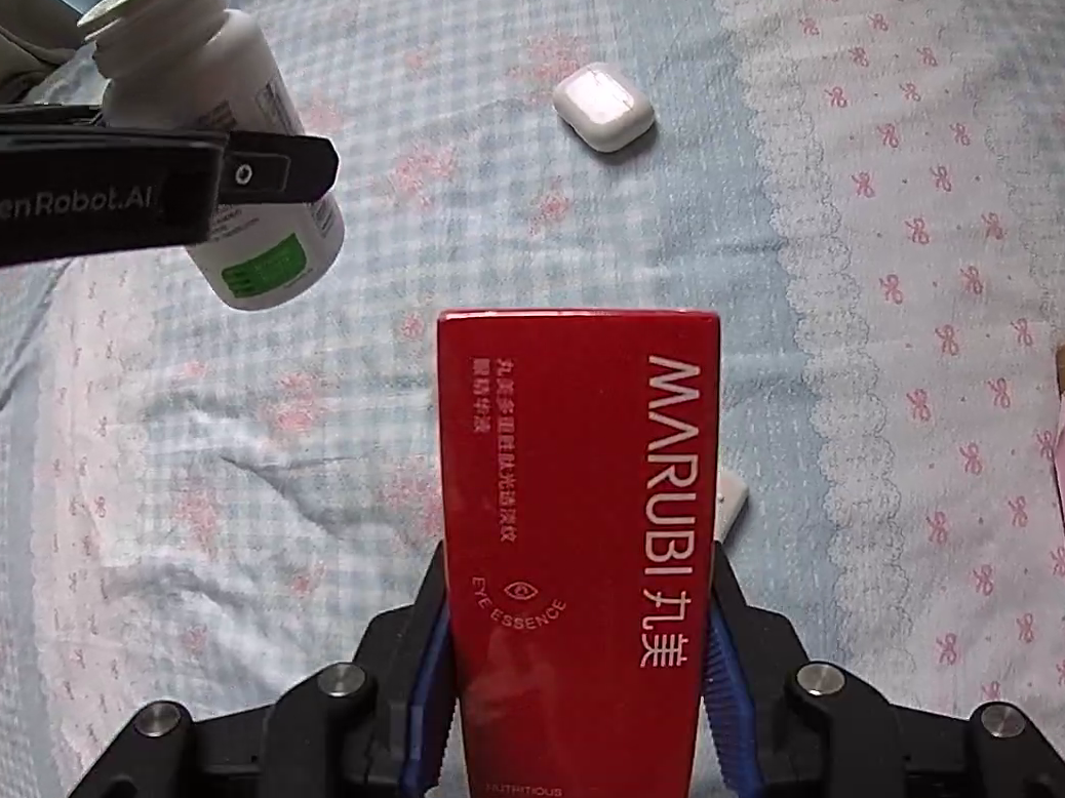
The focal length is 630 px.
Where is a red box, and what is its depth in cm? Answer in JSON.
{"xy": [576, 424], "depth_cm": 8.9}
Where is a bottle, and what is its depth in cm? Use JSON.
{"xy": [183, 57], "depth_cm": 11.2}
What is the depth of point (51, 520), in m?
0.38
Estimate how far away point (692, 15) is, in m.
0.34
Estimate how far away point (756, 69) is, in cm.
32.9
